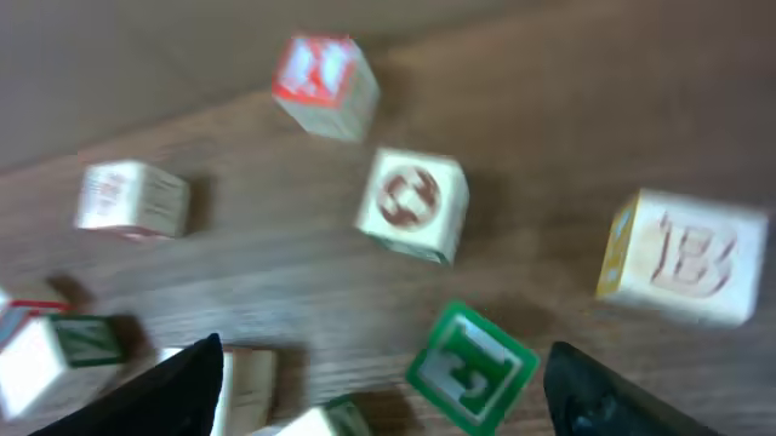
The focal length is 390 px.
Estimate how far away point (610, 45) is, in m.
0.17
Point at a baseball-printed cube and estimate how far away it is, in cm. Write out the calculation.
Pixel: (324, 84)
Edge pixels: (276, 72), (378, 97)
Size in pixels = √((378 − 276)² + (97 − 72)²) = 105 px
Physical size ≈ 4.8 cm
Distance = focal length × physical size ÷ size in pixels = 390 × 4.8 ÷ 105 = 17.8 cm
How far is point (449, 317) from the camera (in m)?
0.13
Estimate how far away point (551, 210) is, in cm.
16.0
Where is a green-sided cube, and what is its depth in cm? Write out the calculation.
Pixel: (469, 373)
Edge pixels: (429, 343), (514, 401)
Size in pixels = √((514 − 429)² + (401 − 343)²) = 103 px
Physical size ≈ 3.0 cm
Distance = focal length × physical size ÷ size in pixels = 390 × 3.0 ÷ 103 = 11.4 cm
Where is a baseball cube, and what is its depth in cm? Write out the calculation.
Pixel: (133, 206)
Edge pixels: (127, 236), (142, 163)
Size in pixels = √((142 − 127)² + (236 − 163)²) = 75 px
Physical size ≈ 3.7 cm
Distance = focal length × physical size ÷ size in pixels = 390 × 3.7 ÷ 75 = 19.2 cm
